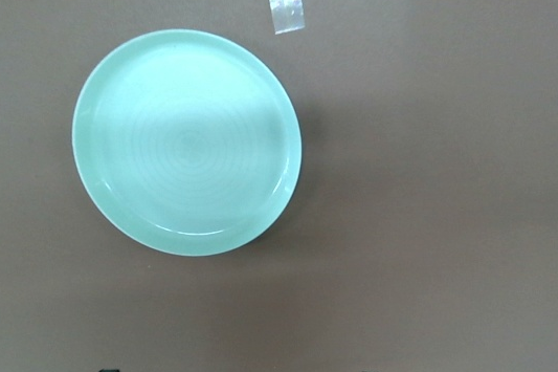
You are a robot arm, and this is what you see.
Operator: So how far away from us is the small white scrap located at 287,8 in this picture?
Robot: About 30.9 cm
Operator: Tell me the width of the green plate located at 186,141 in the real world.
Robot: About 18.6 cm
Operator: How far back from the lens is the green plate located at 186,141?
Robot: About 34.2 cm
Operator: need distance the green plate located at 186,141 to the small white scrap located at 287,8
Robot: About 13.1 cm
